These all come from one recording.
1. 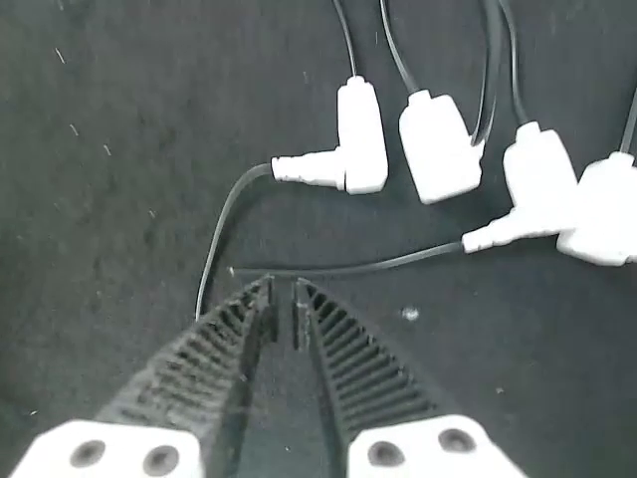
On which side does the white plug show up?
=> Right
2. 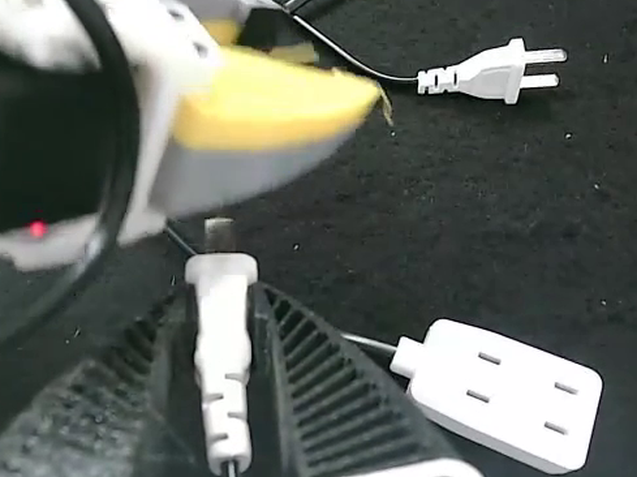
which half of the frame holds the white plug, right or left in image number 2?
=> Left
